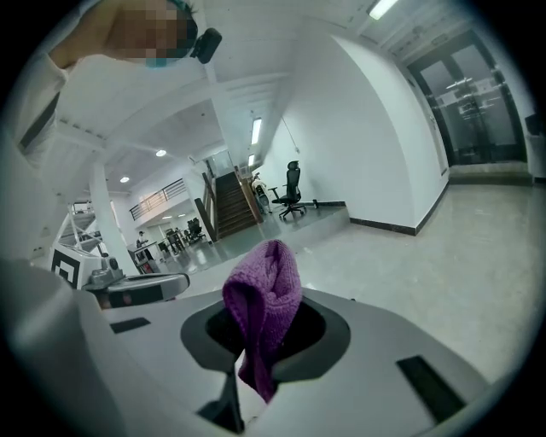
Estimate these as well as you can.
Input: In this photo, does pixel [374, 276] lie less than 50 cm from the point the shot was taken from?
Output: No.
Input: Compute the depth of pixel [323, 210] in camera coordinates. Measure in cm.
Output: I'd estimate 219.4 cm.
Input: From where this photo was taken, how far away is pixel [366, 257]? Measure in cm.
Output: Its depth is about 104.7 cm.
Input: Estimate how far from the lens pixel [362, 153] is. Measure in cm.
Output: The depth is 118.7 cm.
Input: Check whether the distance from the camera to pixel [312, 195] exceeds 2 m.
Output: Yes.
